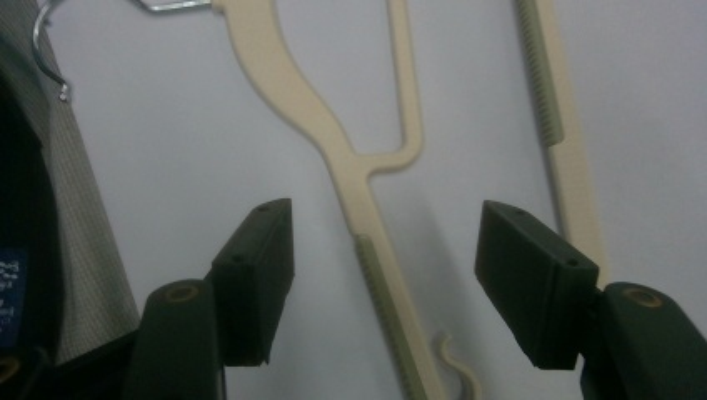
> Please report the distance between the lens and the point at (122, 142). Answer in a sentence.
In this image, the depth of the point at (122, 142) is roughly 14.2 centimeters.
> how far the point at (422, 80) from the point at (661, 145)
Answer in a sentence.
The Euclidean distance from the point at (422, 80) to the point at (661, 145) measures 9.0 centimeters.
> How far off is the point at (504, 35) from the point at (122, 142)? Answer in a sentence.
The Euclidean distance from the point at (122, 142) to the point at (504, 35) measures 15.5 centimeters.
> Camera-to-point at (504, 35) range? Answer in a sentence.
From the lens, the point at (504, 35) is about 14.0 centimeters away.
> Seen from the camera, which is farther off, the point at (237, 267) or the point at (422, 80)? Answer in a sentence.
Depth comparison of the point at (237, 267) and the point at (422, 80): the farther is the point at (422, 80).
> Who is nearer to the camera, the point at (189, 310) or the point at (320, 305)? Answer in a sentence.
Of the point at (189, 310) and the point at (320, 305), the lower depth value goes to the point at (189, 310).
